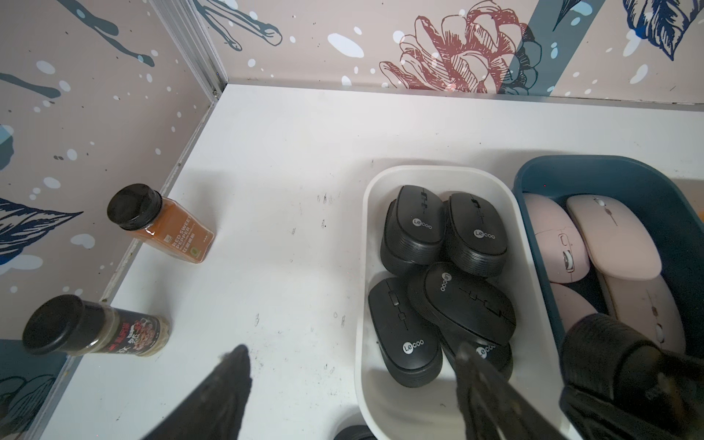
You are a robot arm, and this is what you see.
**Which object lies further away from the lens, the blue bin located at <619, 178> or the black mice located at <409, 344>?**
The blue bin.

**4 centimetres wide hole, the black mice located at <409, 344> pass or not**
No.

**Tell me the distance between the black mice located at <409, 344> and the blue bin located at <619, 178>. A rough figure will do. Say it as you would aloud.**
Thirty centimetres.

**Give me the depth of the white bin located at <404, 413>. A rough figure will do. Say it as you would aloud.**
Twenty-three centimetres.

